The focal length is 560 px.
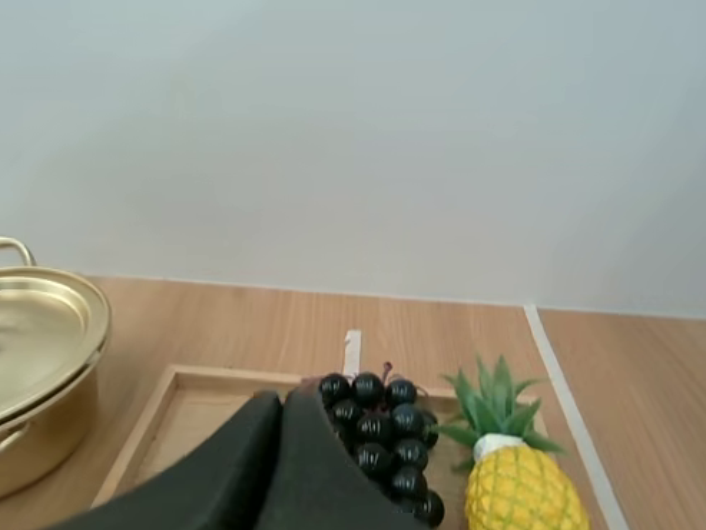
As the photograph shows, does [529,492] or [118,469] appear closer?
[529,492]

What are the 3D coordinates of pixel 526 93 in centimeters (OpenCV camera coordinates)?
(13.5, -13.3, 43.1)

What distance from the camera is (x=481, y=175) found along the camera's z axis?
467 millimetres

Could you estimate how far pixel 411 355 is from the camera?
0.457 m

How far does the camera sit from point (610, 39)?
1.341 ft

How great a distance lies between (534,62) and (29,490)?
44.7 centimetres

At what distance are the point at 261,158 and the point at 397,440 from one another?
0.869 ft

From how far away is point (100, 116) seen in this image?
0.458 metres

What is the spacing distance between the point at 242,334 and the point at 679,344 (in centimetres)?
38.2

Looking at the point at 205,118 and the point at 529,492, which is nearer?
the point at 529,492

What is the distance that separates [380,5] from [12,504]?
1.324 feet

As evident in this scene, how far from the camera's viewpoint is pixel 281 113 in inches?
17.70

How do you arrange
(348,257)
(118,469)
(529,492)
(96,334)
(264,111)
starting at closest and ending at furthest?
(529,492), (118,469), (96,334), (264,111), (348,257)

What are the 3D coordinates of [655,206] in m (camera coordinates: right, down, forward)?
(0.259, -0.050, 0.474)

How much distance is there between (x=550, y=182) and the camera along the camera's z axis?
1.534 feet

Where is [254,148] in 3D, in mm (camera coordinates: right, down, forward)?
(-83, -98, 466)

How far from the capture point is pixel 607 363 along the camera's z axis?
461 mm

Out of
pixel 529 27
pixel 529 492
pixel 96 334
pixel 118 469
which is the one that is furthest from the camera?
pixel 529 27

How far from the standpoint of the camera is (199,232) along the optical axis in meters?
0.509

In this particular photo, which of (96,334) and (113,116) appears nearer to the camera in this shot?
(96,334)

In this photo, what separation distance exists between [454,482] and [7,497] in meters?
0.264

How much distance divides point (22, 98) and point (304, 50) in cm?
23.9

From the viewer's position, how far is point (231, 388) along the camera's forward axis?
0.390 metres
